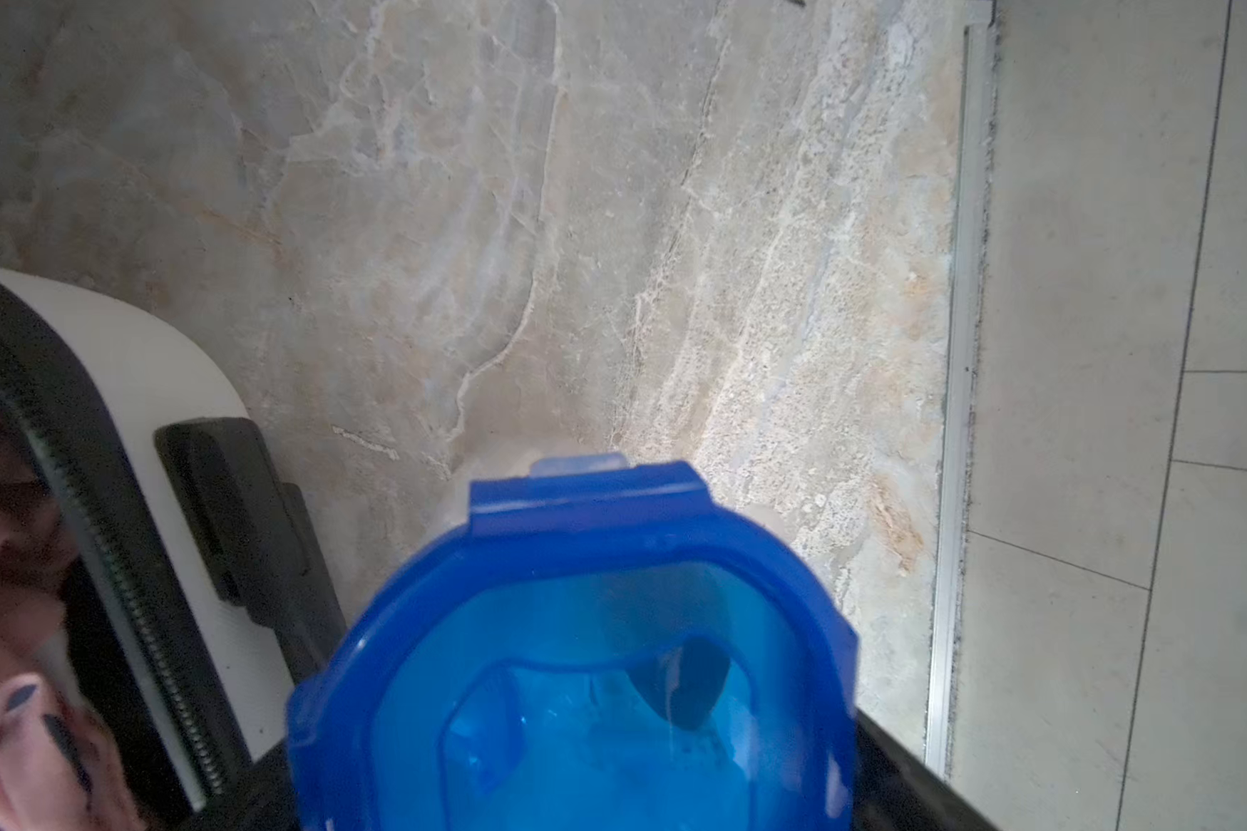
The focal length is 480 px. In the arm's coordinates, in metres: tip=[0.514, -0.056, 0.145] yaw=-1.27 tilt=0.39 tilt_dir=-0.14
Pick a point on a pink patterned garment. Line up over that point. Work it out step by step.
Pink patterned garment: at (14, 742)
Where the gripper would land: (525, 539)
Error right in the image ≈ -0.115 m
Error up in the image ≈ -0.007 m
Image right, in the arm's axes = (cos(yaw), sin(yaw)) = (cos(-1.27), sin(-1.27)) = (0.296, -0.955)
Image up, in the arm's axes = (-sin(yaw), cos(yaw)) = (0.955, 0.296)
Move = error right * image right + error up * image up = -0.115 * (0.296, -0.955) + (-0.007) * (0.955, 0.296) = (-0.041, 0.108) m
Goal = tip + move = (0.514, -0.056) + (-0.041, 0.108) = (0.473, 0.052) m
Length of the move = sqrt((-0.041)^2 + 0.108^2) = 0.116 m
Already lined up (within 0.02 m)? 0.116 >= 0.02, so no
